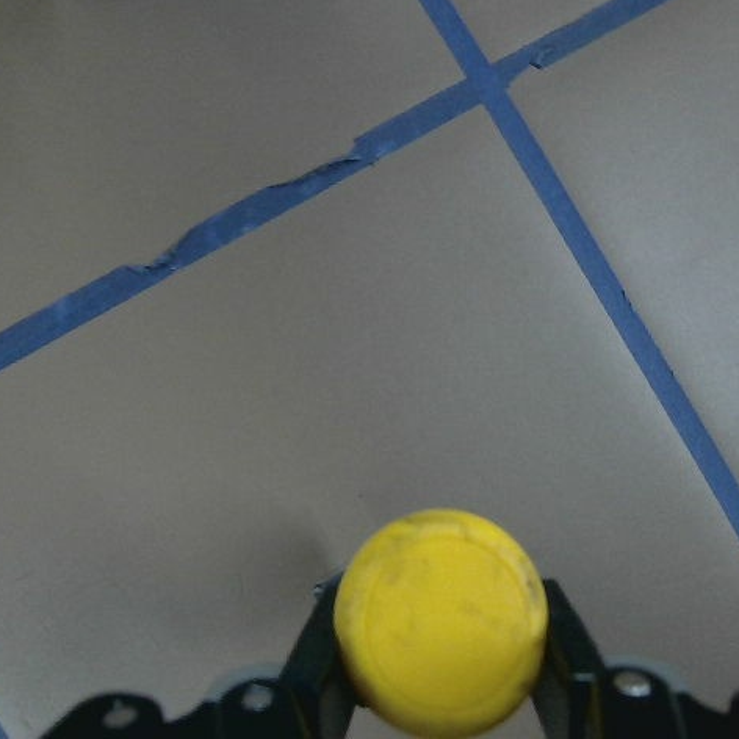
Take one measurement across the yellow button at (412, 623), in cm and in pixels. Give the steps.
Actual span ≈ 3.8 cm
Edges: (335, 623), (545, 623)
Apparent span = 545 − 335 = 210 px
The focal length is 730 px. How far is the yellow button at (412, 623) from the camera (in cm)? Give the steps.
Distance from the camera = focal length × actual span / apparent span = 730 × 3.8 / 210 = 13.2 cm
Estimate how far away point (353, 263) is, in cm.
23.8
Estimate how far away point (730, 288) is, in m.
0.262
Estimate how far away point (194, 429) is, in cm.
22.5
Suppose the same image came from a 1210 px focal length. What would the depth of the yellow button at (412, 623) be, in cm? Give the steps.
Distance from the camera = focal length × actual span / apparent span = 1210 × 3.8 / 210 = 21.9 cm
